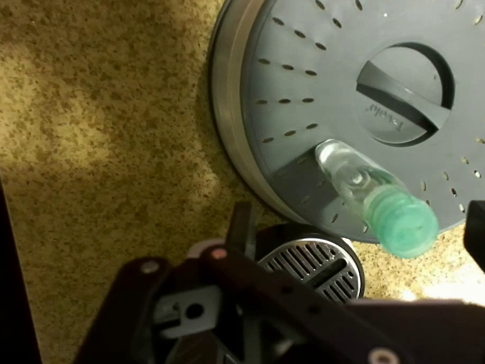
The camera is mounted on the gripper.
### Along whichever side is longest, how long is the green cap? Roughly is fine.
3 cm

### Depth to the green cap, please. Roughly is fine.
15 cm

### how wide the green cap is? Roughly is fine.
2 cm

